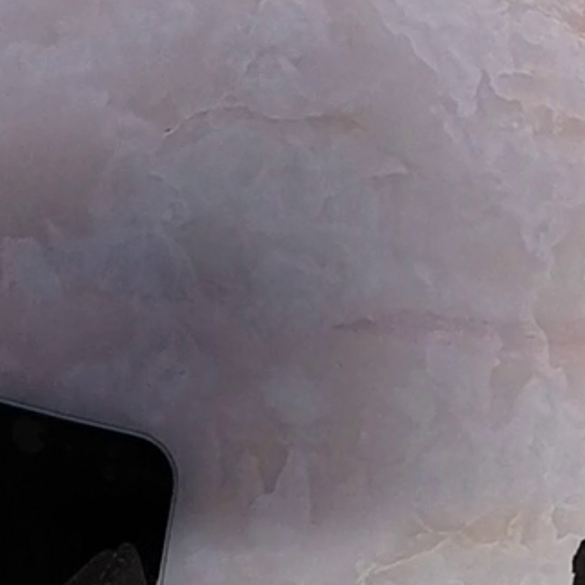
- Hit the phone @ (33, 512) from its left side, as seen in the image: would it move toward the picture's middle?
- Yes
- For a narrow frame that holds only half the photo, right or left, which half should go in so the phone is included?
- Left
